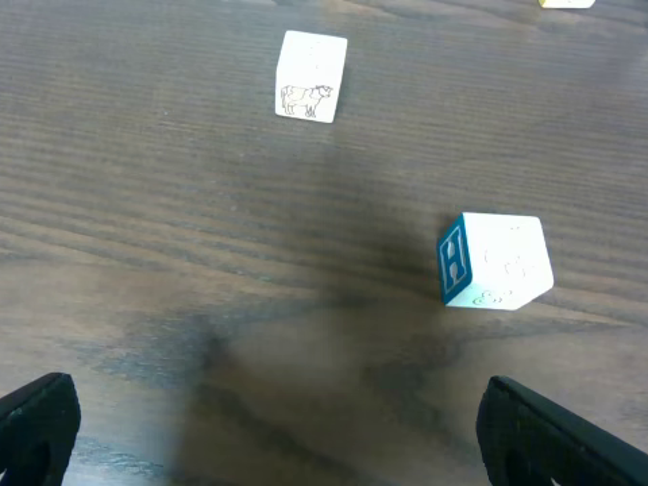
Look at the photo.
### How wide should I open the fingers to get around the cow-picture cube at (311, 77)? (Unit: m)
The cow-picture cube at (311, 77): about 0.030 metres.

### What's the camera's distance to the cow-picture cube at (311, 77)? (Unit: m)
Estimated at 0.204 metres.

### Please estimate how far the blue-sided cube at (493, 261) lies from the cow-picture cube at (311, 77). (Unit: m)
Just about 0.113 metres.

